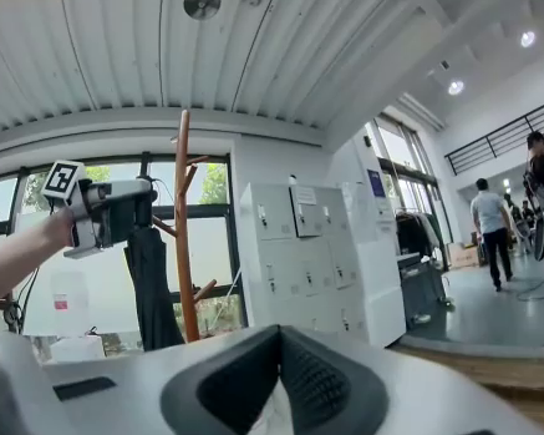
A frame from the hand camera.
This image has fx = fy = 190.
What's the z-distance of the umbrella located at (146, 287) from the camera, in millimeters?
It's about 250 mm away.

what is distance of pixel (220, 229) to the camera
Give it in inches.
Depth: 78.0 in.

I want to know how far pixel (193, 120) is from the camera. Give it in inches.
69.5 in from the camera.

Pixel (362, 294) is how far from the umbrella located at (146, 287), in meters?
1.699 m or so.

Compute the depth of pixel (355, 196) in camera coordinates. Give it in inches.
Maybe 80.2 in.

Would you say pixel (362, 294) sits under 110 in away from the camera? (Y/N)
Y

